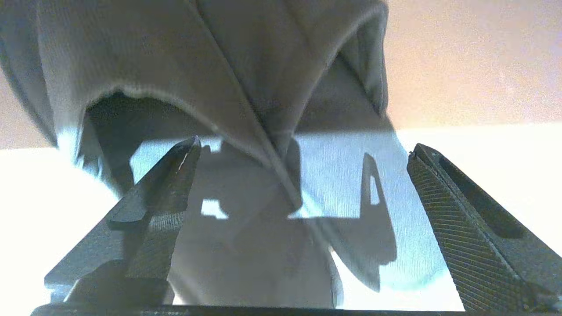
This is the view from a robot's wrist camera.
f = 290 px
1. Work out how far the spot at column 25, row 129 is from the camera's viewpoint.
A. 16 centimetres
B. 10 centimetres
A
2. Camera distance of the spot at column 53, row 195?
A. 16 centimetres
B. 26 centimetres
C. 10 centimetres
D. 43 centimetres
A
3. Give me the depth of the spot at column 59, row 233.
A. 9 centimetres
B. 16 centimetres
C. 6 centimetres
B
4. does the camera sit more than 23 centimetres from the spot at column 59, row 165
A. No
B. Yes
A
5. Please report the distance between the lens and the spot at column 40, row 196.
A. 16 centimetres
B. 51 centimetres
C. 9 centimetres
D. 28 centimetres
A
